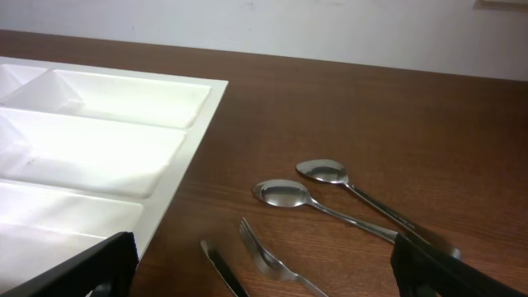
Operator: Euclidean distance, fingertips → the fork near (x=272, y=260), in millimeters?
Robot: 162
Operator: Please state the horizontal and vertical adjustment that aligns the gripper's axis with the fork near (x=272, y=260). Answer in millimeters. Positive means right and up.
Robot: [9, -122]
